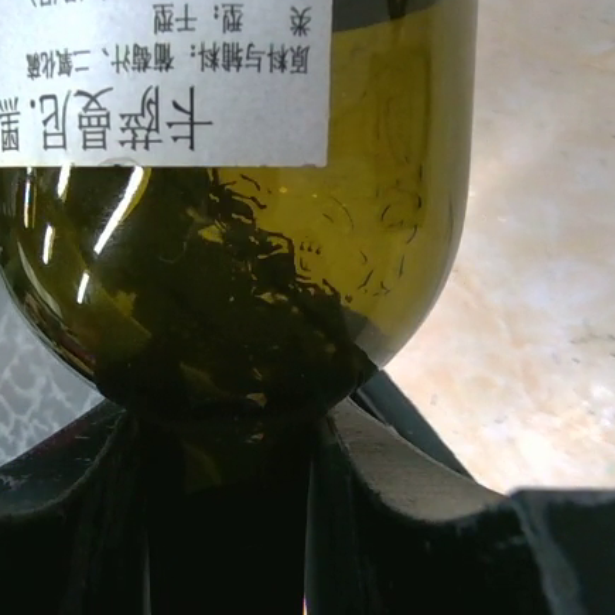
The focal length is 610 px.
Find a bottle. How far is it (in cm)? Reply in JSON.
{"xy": [225, 289], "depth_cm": 8.1}
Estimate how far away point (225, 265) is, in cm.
8.0
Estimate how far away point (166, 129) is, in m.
0.076
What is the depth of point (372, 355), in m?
0.092
